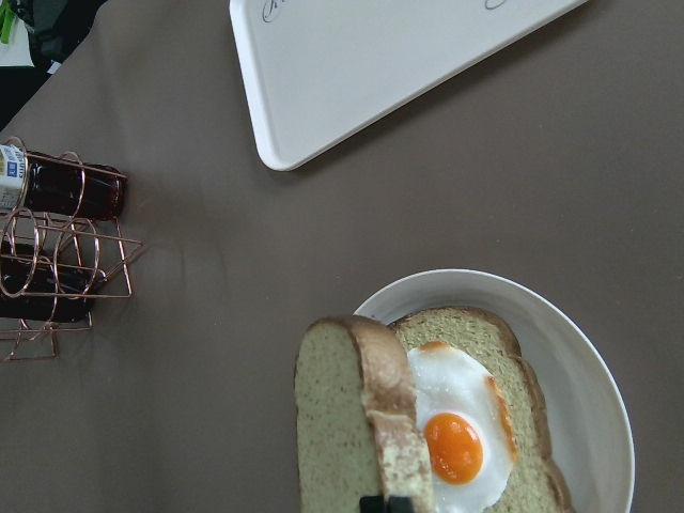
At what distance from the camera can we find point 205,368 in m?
0.473

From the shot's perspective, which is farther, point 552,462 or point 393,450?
point 552,462

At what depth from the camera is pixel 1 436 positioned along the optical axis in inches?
27.45

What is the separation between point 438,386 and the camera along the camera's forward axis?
304 mm

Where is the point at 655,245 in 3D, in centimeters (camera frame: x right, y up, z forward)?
(17.5, 0.5, 27.6)

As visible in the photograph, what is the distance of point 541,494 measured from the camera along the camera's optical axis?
0.899 ft

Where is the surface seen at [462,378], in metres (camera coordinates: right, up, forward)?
(0.072, -0.075, 0.298)

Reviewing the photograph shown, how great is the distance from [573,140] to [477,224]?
7.8 cm

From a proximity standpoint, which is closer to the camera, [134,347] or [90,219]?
[134,347]

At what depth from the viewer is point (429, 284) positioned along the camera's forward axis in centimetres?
32.7

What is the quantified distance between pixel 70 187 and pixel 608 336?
1.700 feet

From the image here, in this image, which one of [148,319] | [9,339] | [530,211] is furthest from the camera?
[9,339]

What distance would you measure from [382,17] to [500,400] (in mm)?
303

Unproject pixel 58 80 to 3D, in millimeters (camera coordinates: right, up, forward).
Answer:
(-417, 255, 722)

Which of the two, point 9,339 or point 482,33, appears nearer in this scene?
point 482,33

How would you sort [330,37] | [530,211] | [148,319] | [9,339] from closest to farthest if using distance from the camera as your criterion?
[530,211] < [330,37] < [148,319] < [9,339]

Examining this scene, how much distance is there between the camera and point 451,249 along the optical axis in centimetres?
34.5

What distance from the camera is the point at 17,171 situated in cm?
48.1

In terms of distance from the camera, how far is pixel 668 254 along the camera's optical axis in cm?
27.2

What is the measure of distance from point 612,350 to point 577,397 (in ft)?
0.110

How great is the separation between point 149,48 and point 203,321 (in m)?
0.345

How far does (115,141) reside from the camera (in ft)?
2.006

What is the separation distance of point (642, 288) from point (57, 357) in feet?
2.146
